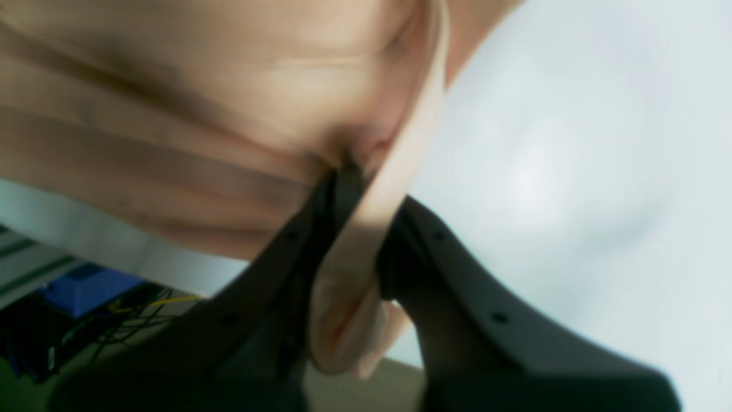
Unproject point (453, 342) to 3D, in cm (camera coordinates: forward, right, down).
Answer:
(6.7, 1.8, 2.9)

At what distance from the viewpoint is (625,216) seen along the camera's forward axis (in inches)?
5.40

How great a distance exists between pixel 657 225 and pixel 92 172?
24.5 centimetres

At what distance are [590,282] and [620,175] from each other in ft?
0.172

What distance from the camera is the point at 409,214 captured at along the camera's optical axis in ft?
0.307

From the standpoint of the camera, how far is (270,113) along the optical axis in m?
0.127

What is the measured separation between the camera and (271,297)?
6.3cm

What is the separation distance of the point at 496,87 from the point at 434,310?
95 mm

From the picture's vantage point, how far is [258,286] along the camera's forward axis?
0.066 m

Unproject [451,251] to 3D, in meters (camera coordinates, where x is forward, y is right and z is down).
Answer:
(0.078, 0.021, 0.011)

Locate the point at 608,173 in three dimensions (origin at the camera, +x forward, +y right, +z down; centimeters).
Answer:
(13.2, 10.2, -1.4)

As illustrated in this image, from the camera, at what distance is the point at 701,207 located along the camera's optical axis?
0.444 ft

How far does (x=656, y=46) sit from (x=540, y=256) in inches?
3.69

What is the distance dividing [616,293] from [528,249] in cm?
5.1

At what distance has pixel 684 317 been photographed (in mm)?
152

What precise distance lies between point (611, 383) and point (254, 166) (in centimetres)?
12.8

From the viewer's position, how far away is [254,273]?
0.071m

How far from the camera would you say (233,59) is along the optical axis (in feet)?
0.398
